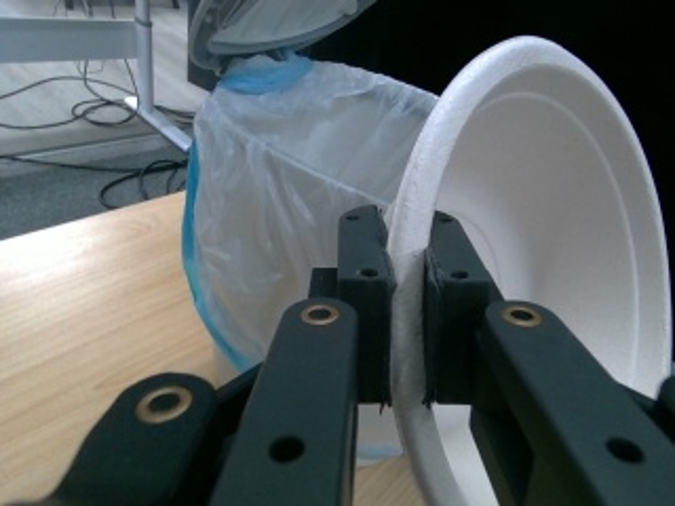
- Pixel (460, 384) and pixel (60, 232): which one is nearer to the camera?
- Looks like pixel (460, 384).
- Report the depth value at pixel (313, 81). Round it.
- Close to 0.33 m.
- Let me know the depth of pixel (391, 374). Round it.
- The depth is 0.09 m.
- Give me the depth of pixel (129, 195). Round it.
- Estimated at 1.65 m.
- Find the distance between pixel (494, 462) and the camera. Round it.
- Its depth is about 0.07 m.
